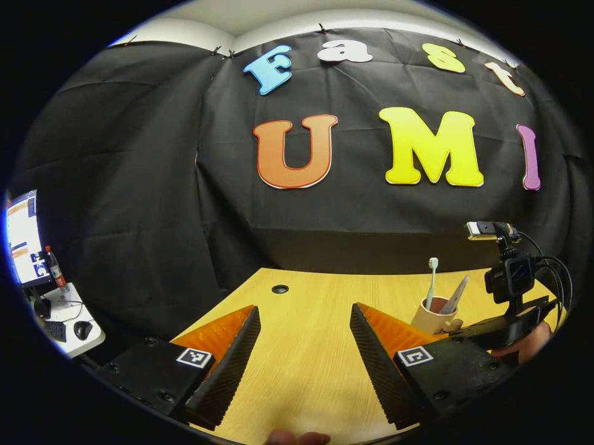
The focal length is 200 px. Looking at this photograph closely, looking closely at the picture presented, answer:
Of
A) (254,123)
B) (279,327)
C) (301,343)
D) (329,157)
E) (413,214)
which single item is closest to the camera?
(301,343)

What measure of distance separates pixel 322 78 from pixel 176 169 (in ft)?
2.097

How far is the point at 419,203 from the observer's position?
0.482 metres

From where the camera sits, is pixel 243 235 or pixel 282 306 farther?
pixel 243 235

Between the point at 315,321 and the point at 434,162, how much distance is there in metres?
0.587

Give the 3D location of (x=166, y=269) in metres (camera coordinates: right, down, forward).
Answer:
(-0.430, 0.169, 0.520)

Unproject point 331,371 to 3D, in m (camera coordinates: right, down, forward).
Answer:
(0.050, 0.274, 0.227)

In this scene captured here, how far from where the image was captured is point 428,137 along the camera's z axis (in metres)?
0.447

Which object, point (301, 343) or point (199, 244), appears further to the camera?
point (199, 244)

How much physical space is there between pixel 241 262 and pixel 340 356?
510mm

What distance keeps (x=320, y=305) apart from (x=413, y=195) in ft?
1.390

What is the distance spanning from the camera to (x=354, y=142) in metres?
0.541

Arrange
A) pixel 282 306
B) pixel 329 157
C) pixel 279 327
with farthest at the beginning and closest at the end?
pixel 329 157 > pixel 282 306 > pixel 279 327

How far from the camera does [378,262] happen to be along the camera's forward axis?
52.9 cm

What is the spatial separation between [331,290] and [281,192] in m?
0.363

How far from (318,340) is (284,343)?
6.4 cm

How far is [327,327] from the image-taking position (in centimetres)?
34.1

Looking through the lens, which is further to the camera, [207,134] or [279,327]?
[207,134]

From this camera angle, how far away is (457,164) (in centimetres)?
42.2

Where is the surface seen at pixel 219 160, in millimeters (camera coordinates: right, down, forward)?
(-276, -247, 622)

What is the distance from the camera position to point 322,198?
575mm

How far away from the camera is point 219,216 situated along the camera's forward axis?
0.658 m

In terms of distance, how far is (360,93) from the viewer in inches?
19.73
